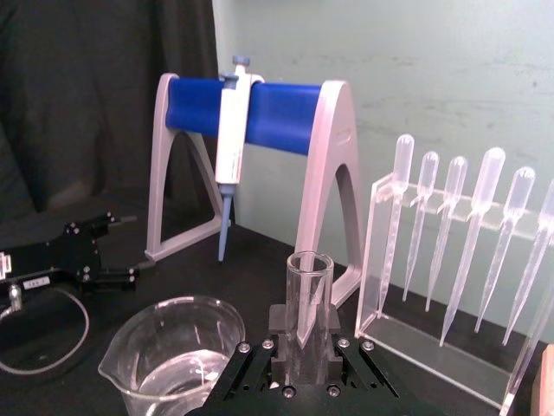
farther target (the spot at pixel [188, 87], the spot at pixel [203, 219]) = spot at pixel [203, 219]
more remote of the spot at pixel [347, 401] and the spot at pixel [232, 298] = spot at pixel [232, 298]
camera depth of the spot at pixel [93, 66] (metres) = 0.70
distance from camera to the spot at pixel [138, 87] (metres) = 0.77
measured depth of the spot at pixel [438, 344] (metres) = 0.37
the spot at pixel [232, 298] distance from the spot at pixel [438, 344] (metres) = 0.26
